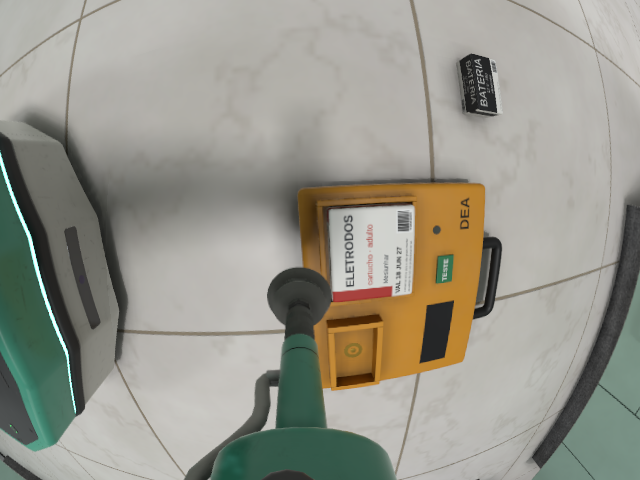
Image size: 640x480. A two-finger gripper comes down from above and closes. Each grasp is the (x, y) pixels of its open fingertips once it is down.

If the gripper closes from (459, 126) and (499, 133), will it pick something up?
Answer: No

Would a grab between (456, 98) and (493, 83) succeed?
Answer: Yes

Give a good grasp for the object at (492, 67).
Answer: [[458, 112], [498, 117]]

